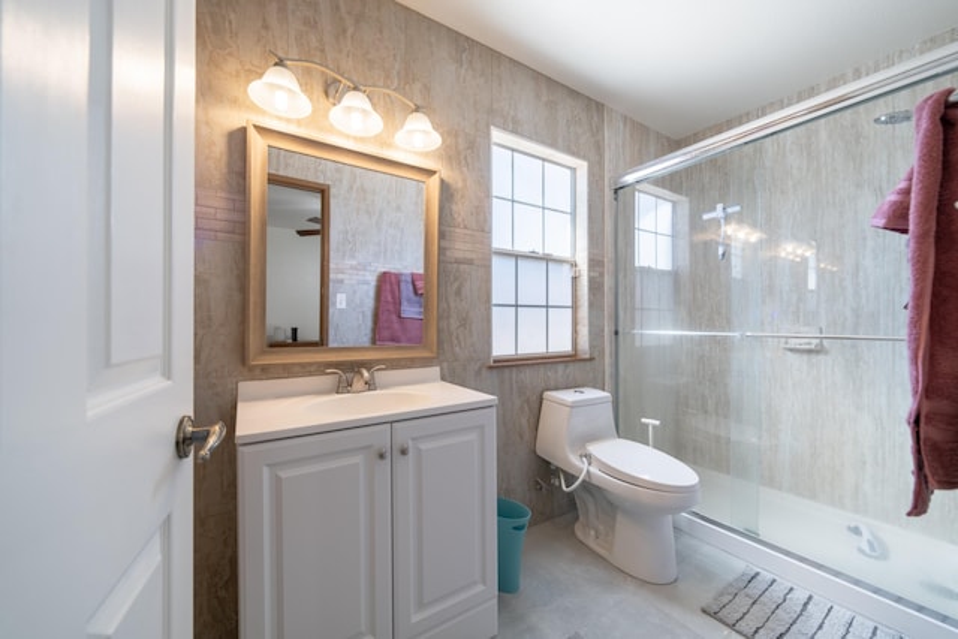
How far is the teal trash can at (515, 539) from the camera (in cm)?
150.2
